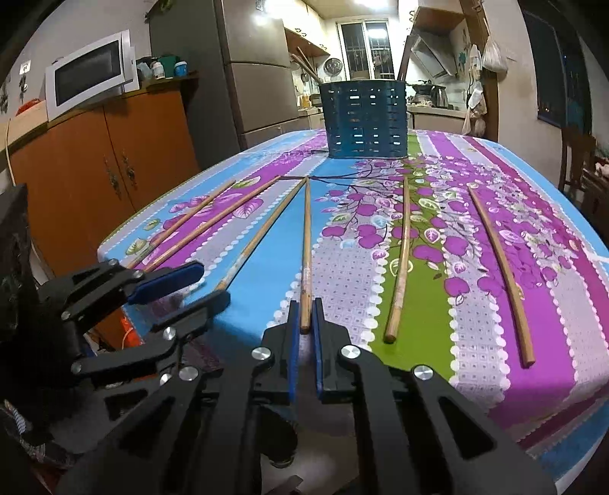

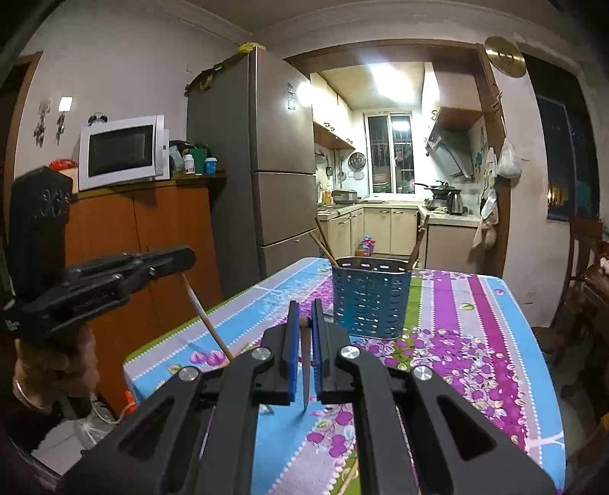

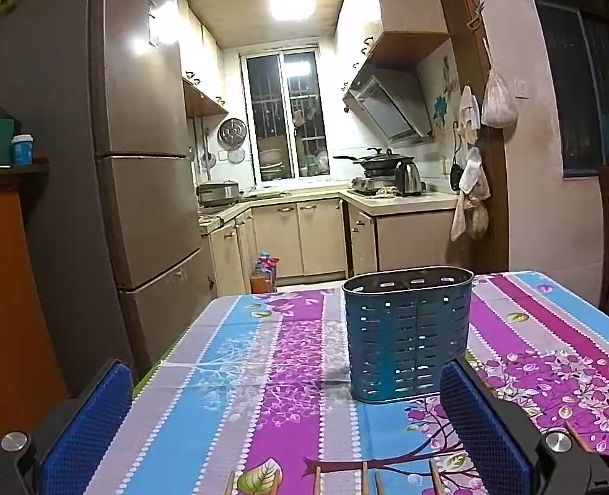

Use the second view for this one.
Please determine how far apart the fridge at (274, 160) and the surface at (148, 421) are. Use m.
1.17 metres.
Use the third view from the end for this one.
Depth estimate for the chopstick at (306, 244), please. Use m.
0.19 metres.
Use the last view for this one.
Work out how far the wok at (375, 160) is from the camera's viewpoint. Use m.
2.44 metres.
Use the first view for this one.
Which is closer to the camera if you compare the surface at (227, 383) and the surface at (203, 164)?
The surface at (227, 383).
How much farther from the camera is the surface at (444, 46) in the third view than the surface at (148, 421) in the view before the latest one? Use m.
1.77 metres.
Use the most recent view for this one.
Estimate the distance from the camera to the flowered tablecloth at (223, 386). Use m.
0.49 metres.
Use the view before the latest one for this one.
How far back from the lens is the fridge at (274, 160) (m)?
1.09 metres.
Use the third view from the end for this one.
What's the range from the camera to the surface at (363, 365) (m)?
0.07 metres.
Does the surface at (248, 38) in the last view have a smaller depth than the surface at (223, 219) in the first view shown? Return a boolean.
False
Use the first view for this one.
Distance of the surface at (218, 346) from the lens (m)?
0.14 metres.
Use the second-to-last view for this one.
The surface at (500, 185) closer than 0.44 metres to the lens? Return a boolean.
False
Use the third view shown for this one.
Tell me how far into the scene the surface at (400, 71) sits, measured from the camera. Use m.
2.31 metres.
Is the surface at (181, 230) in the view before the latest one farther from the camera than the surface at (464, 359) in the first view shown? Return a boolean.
True
